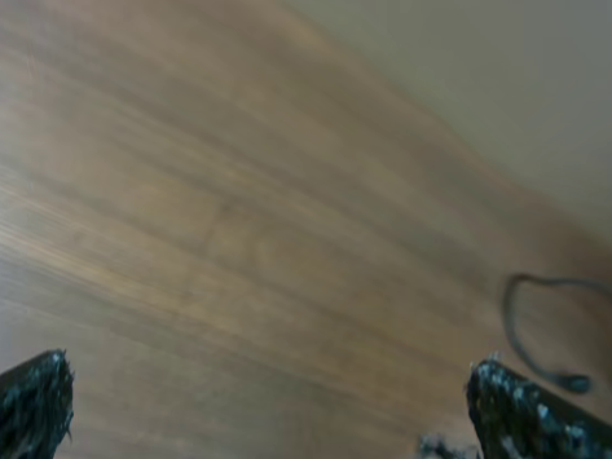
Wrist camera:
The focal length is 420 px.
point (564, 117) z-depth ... 54 cm
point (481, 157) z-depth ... 60 cm
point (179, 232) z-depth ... 28 cm
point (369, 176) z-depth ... 43 cm
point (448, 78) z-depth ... 52 cm
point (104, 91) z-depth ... 29 cm
